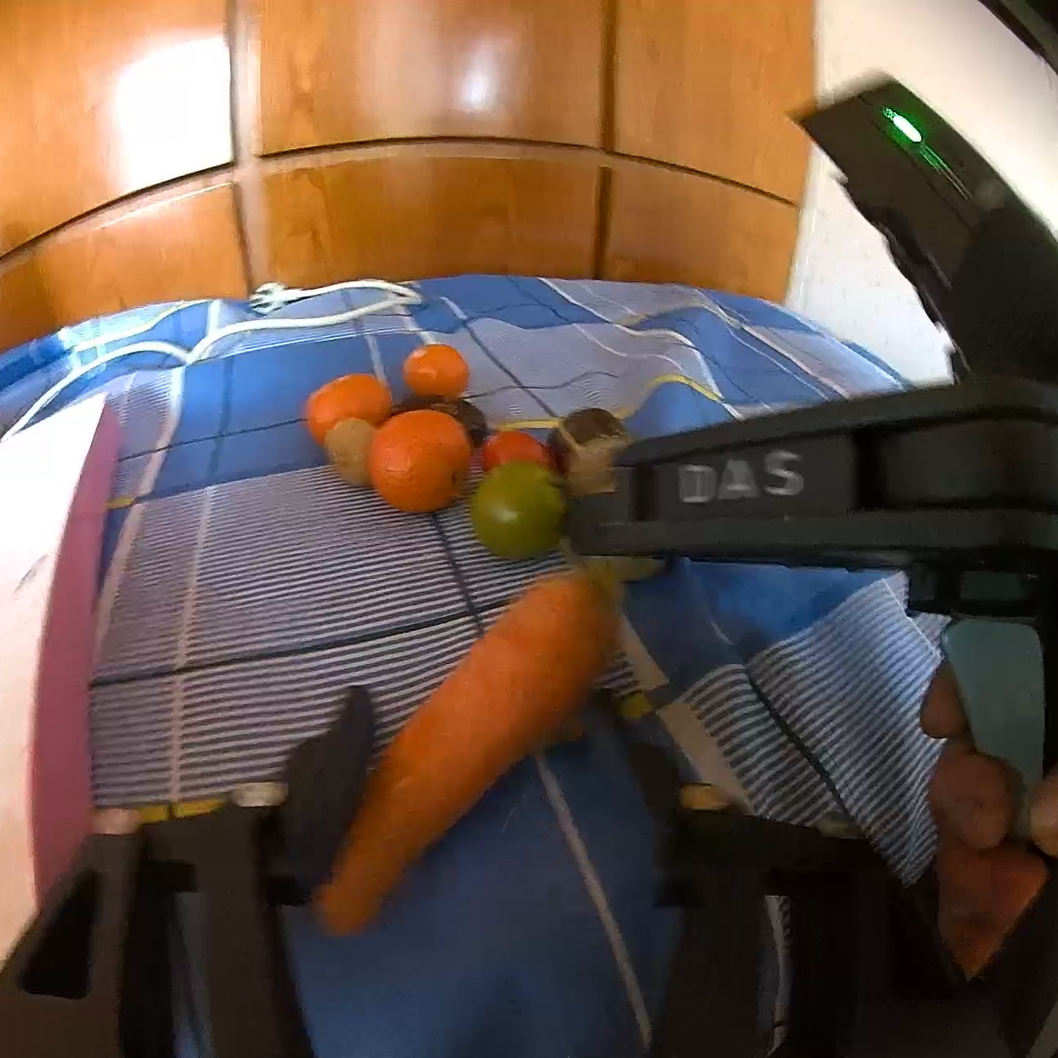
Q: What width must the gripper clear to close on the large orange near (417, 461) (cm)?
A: About 3.8 cm, judging by the image.
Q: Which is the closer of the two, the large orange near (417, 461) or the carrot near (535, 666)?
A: the carrot
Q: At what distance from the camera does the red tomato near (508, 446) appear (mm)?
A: 190 mm or so.
